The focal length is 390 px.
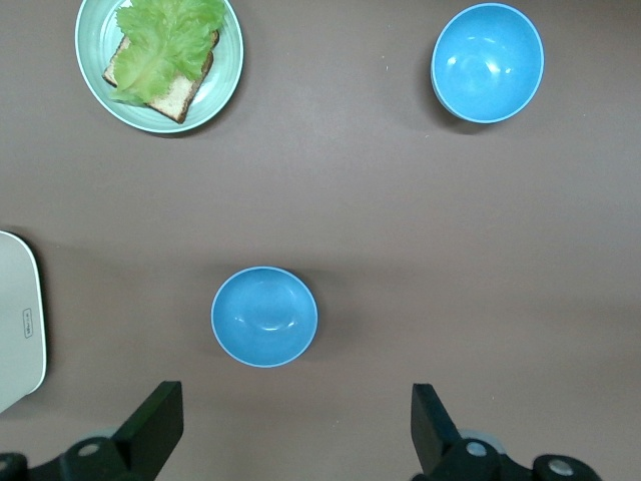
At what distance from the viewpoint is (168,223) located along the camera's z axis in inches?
20.52

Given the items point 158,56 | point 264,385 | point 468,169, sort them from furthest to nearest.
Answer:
point 264,385, point 468,169, point 158,56

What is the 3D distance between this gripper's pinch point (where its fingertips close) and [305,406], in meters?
0.443

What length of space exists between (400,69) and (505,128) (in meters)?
0.162

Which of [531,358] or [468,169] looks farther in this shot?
[531,358]

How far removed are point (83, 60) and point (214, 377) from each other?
0.444 metres

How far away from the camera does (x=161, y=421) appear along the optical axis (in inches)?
5.14

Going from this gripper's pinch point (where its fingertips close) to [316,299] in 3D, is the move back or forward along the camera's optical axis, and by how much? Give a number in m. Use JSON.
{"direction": "forward", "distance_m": 0.381}

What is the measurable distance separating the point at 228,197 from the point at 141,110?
0.152 metres

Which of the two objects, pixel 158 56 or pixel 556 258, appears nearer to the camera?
pixel 158 56

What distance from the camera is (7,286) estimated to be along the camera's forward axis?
46.1 cm

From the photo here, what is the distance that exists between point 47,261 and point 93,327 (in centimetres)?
10.9

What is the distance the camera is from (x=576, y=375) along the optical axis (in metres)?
0.577

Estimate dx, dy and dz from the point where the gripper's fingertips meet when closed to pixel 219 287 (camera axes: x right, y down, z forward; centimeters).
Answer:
(-13.4, -0.4, 37.4)

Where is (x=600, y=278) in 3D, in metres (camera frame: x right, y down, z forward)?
(0.398, 0.048, 0.553)

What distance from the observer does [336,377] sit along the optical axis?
0.565m

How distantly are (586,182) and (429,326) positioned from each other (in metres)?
0.293

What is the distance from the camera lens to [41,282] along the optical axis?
1.730 feet

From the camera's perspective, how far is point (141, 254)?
52.6 centimetres

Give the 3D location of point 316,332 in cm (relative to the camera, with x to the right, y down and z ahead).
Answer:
(-0.9, 12.4, 55.3)

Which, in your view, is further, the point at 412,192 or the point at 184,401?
the point at 184,401

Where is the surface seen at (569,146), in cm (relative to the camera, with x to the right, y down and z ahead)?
(33.3, -13.3, 52.2)

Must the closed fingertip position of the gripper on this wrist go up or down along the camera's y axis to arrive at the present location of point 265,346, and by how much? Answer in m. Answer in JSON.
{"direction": "down", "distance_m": 0.075}

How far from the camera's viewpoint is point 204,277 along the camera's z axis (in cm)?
53.5

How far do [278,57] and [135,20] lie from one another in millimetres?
168

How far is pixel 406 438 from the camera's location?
22.99 inches

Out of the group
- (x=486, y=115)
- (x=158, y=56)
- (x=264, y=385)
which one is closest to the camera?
(x=158, y=56)
